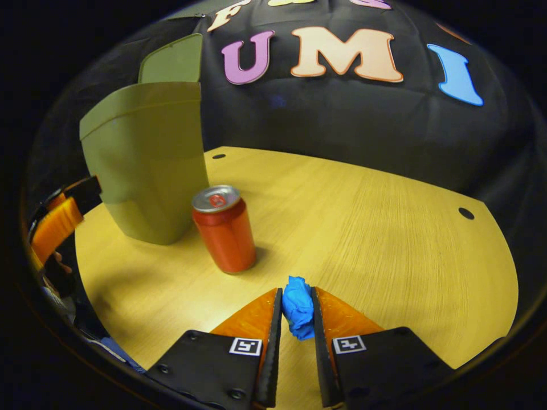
how far away is the bin @ (148, 160) from the camera in this shot
In centimetres, please. Write None for anything that's not in the picture.
20.8
depth from camera for the blue crumpled paper
In centimetres, please. Write None for anything that's not in the picture.
10.3
Say the depth of the wooden table @ (375, 228). In centimetres, please. Write None for anything that's not in the picture.
29.1
